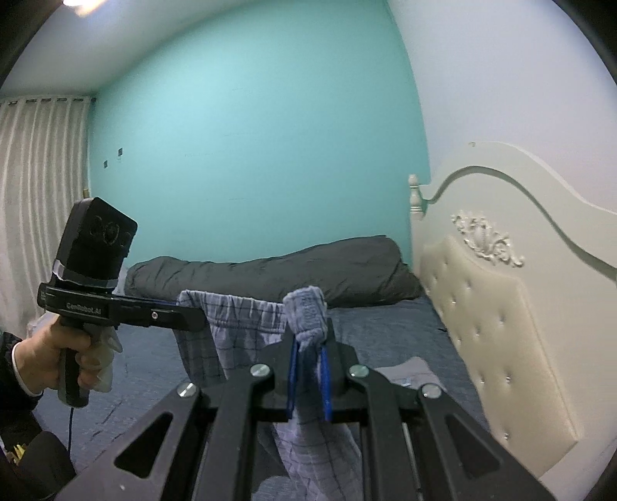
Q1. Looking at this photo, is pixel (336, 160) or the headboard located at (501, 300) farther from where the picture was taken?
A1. pixel (336, 160)

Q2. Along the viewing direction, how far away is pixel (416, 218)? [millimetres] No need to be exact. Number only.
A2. 1143

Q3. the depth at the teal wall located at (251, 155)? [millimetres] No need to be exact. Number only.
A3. 1239

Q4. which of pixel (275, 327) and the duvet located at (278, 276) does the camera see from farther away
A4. duvet located at (278, 276)

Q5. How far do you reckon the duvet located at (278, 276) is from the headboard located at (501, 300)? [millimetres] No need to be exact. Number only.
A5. 970

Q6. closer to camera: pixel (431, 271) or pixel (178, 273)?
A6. pixel (431, 271)

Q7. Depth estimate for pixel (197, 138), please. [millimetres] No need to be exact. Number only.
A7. 1254

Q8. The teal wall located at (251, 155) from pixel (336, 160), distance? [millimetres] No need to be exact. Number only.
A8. 492

